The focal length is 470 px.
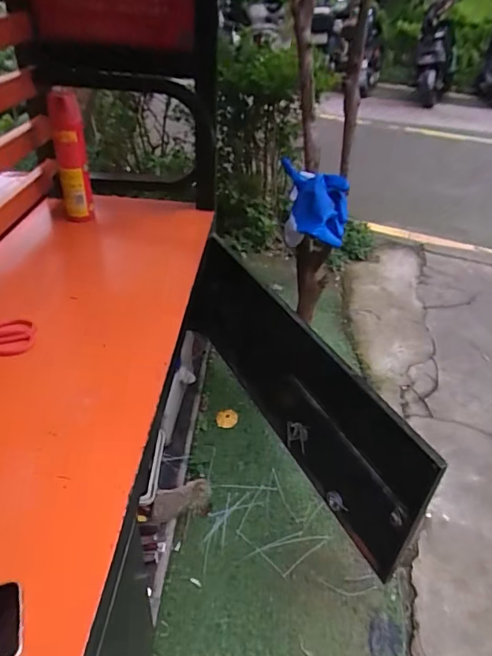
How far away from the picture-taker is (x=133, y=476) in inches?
23.34

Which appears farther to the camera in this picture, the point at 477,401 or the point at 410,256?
the point at 410,256

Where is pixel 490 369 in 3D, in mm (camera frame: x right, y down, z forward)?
(804, 136, 1549)

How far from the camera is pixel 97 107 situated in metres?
2.21

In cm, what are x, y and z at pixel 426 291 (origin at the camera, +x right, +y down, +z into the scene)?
(79.5, -16.2, 208.3)

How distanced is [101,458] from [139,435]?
57 millimetres

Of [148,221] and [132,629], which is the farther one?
[148,221]

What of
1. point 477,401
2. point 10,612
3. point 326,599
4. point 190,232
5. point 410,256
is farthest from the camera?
point 410,256

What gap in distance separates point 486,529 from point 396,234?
5.705 ft

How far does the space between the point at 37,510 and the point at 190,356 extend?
78.3 centimetres

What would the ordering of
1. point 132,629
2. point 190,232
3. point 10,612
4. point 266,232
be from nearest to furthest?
point 10,612 < point 132,629 < point 190,232 < point 266,232

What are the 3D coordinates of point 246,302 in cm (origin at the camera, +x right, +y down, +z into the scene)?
(0.1, -7.0, 128.3)

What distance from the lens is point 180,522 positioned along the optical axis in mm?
1020

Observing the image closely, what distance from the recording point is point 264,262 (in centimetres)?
207.5

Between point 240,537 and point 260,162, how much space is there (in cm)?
161.3

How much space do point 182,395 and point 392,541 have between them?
1.916ft

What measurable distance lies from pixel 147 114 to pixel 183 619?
2.17 m

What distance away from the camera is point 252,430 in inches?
48.46

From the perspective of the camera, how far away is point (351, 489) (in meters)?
0.98

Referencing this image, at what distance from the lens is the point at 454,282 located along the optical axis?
217.5 cm

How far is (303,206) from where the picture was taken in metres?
0.92

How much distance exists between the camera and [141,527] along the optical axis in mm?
936

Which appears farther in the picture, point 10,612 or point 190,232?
point 190,232
